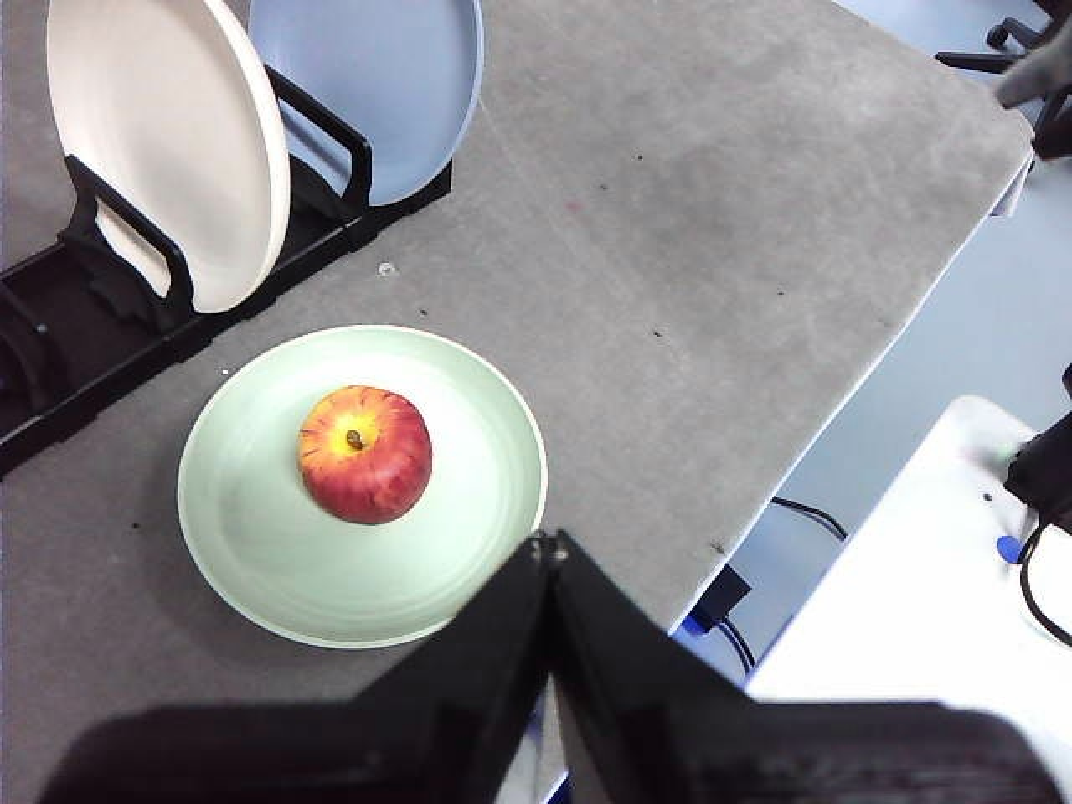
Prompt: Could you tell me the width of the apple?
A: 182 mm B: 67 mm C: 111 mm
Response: B

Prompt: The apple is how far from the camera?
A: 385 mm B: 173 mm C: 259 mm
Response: A

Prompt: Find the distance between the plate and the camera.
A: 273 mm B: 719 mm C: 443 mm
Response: C

